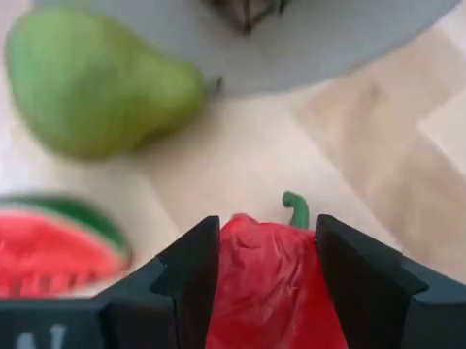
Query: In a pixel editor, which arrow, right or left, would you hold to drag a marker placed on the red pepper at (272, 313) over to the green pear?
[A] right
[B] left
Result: B
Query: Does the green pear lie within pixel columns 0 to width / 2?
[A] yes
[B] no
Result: A
